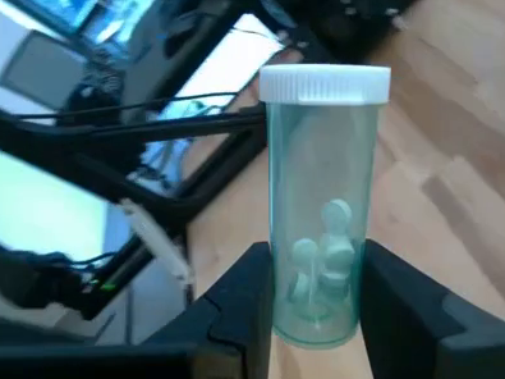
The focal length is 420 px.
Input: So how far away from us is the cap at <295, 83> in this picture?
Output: 8.2 centimetres or so.
